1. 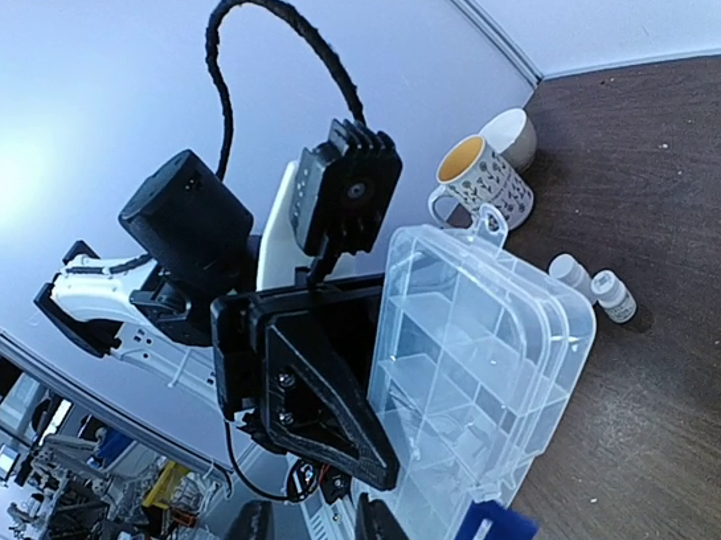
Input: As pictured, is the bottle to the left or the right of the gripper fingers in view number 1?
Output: right
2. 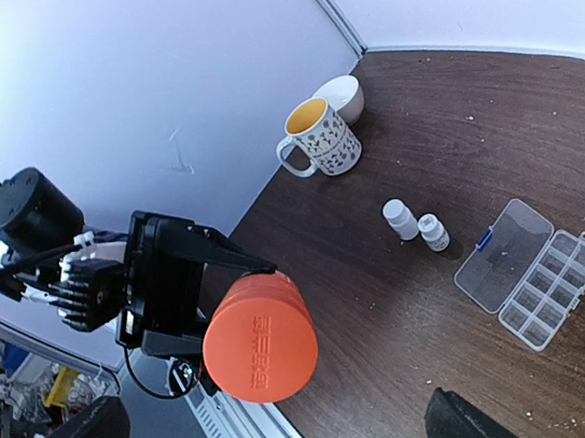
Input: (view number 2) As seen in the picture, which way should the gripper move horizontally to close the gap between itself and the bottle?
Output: right
